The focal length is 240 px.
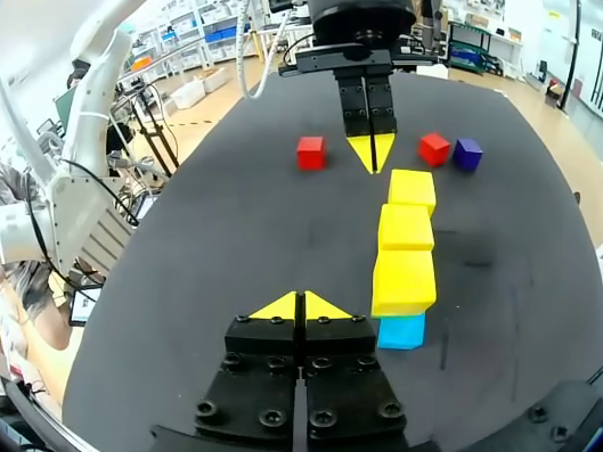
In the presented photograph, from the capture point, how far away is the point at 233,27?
3.00 m

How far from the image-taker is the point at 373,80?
160mm

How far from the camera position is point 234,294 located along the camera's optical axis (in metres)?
0.22

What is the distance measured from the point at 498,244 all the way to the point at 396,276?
0.19 m

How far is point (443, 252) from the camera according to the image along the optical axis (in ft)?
0.69

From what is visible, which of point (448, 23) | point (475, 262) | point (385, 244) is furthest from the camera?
point (448, 23)

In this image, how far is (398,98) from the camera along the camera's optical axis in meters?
0.40

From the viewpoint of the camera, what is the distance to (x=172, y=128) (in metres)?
2.21

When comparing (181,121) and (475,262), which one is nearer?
(475,262)

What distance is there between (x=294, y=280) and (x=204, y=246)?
11.1 centimetres

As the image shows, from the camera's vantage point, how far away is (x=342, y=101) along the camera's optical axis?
0.17 metres

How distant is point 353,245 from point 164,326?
0.21 m

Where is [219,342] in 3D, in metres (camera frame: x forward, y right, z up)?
(0.189, -0.073, -0.105)

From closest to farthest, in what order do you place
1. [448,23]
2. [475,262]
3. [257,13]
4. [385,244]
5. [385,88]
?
[385,244] → [385,88] → [475,262] → [448,23] → [257,13]

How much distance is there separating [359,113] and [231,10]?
176.18 inches

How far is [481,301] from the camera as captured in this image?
171 mm

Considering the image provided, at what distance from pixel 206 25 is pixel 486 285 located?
5.00 metres

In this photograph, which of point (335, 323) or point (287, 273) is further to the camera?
point (287, 273)

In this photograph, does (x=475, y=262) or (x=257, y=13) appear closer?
(x=475, y=262)

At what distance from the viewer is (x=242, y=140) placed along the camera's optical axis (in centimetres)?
37.1

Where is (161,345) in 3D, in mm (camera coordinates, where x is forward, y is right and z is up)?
(188, -138, -121)

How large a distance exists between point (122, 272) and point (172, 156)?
4.591ft

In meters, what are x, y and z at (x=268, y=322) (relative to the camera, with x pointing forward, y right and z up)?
(0.073, -0.011, -0.031)
